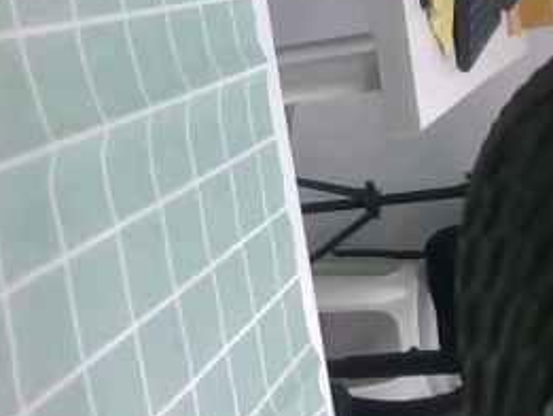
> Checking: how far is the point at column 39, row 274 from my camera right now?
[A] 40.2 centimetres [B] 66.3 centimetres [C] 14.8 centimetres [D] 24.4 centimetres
[A] 40.2 centimetres
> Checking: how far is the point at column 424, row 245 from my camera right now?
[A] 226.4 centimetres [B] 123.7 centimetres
[A] 226.4 centimetres
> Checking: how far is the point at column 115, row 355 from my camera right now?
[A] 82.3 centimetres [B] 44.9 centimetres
[B] 44.9 centimetres
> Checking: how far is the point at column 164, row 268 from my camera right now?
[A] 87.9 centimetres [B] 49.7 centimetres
[B] 49.7 centimetres
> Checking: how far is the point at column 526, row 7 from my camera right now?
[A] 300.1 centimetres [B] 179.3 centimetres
[B] 179.3 centimetres
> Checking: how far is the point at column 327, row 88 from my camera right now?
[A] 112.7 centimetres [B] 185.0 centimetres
[A] 112.7 centimetres
